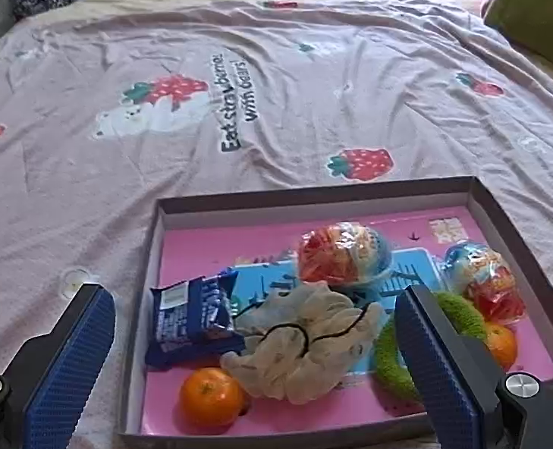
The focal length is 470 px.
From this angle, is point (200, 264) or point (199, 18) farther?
point (199, 18)

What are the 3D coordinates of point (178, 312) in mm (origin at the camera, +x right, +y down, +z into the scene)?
(-66, 61, 310)

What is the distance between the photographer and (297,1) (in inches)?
38.67

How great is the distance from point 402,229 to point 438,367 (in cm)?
32.9

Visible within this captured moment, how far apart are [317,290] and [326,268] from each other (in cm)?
2.6

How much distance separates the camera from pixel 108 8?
0.995 meters

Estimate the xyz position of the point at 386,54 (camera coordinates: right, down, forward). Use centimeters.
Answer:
(17.6, -26.4, 68.8)

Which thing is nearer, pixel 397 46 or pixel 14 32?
pixel 397 46

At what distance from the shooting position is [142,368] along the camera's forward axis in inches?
11.75

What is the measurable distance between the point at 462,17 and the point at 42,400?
3.040ft

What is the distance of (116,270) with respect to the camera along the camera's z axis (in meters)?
0.373

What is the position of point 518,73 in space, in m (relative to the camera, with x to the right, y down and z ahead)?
(0.374, -0.219, 0.622)

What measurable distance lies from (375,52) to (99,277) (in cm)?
54.6

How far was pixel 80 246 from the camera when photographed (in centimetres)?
39.1

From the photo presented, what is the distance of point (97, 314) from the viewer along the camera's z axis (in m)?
0.109

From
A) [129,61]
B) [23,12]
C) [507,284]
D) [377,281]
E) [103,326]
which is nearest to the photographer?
[103,326]

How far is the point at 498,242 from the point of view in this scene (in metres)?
0.378

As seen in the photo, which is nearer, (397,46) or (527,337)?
(527,337)

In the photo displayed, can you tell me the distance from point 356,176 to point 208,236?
17.0 cm

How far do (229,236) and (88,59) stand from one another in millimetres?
482

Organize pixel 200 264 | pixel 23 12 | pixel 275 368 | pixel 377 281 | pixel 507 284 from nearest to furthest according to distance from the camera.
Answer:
pixel 275 368, pixel 507 284, pixel 377 281, pixel 200 264, pixel 23 12

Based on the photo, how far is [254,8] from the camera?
83.8cm

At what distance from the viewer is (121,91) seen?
61.0 centimetres
